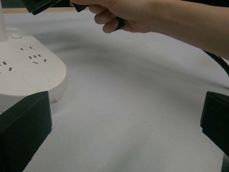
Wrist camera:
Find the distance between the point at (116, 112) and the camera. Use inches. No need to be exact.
Close to 8 inches.
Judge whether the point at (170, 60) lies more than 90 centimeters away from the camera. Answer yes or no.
no
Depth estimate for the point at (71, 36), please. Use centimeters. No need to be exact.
About 35 centimeters.
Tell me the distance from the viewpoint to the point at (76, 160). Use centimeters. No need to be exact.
It's about 15 centimeters away.
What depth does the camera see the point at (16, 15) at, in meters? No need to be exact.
It's 0.37 meters away.
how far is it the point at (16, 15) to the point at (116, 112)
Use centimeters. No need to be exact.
Straight line: 35 centimeters.
